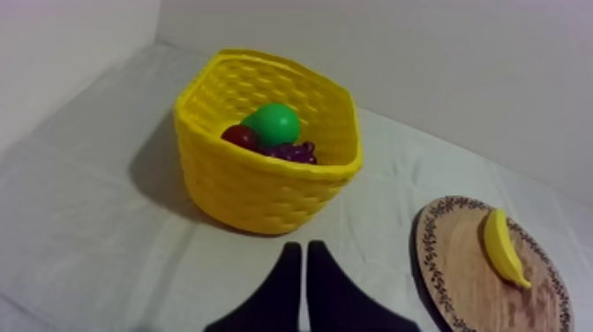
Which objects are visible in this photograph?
Yellow basket, toy-like fruits, round wooden board, gripper fingers

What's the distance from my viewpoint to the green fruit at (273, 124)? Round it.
17 inches

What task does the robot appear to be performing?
Possibly moving fruit between the basket and the board

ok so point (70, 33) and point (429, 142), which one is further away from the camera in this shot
point (429, 142)

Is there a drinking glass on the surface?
No, there is not.

